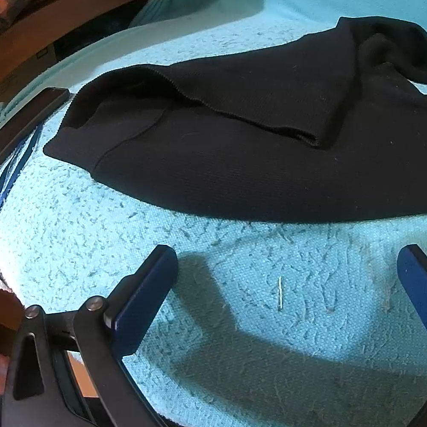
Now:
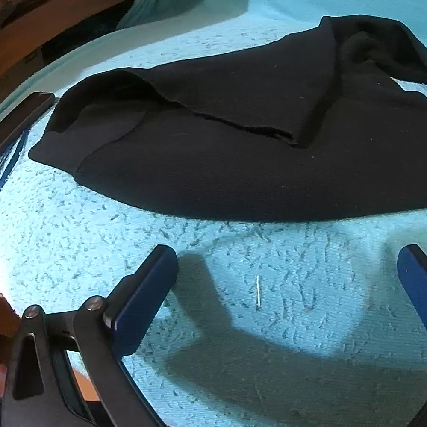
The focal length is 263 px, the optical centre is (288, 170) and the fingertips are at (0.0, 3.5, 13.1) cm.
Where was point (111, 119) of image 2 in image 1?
[129, 116]
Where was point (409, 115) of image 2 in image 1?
[422, 118]
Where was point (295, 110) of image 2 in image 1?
[318, 111]
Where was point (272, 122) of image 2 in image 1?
[294, 123]
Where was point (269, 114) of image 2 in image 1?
[289, 115]
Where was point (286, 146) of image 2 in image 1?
[305, 147]
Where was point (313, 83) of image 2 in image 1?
[333, 84]
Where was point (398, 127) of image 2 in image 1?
[415, 130]
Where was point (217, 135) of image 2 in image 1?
[233, 134]
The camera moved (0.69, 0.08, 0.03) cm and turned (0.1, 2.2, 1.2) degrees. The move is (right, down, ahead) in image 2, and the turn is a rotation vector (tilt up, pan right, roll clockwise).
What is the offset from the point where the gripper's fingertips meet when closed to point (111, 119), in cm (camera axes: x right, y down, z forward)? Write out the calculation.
Match in image 1: (129, 116)
Lens distortion: too large to triangulate
Estimated depth ≈ 16.3 cm
Right of the camera ≈ -13.4 cm
Down from the camera ≈ -3.8 cm
From the fingertips = (right, down, depth) − fingertips = (-13.4, -3.8, 16.3) − (0.0, 3.5, 13.1) = (-13.4, -7.3, 3.2) cm
If I closed now, would that point be between the fingertips? no
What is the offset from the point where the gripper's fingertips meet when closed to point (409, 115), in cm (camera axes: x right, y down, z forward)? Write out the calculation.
Match in image 1: (422, 118)
Lens distortion: too large to triangulate
Estimated depth ≈ 20.4 cm
Right of the camera ≈ 10.3 cm
Down from the camera ≈ -4.7 cm
From the fingertips = (right, down, depth) − fingertips = (10.3, -4.7, 20.4) − (0.0, 3.5, 13.1) = (10.3, -8.2, 7.3) cm
If I closed now, would that point be between the fingertips? no
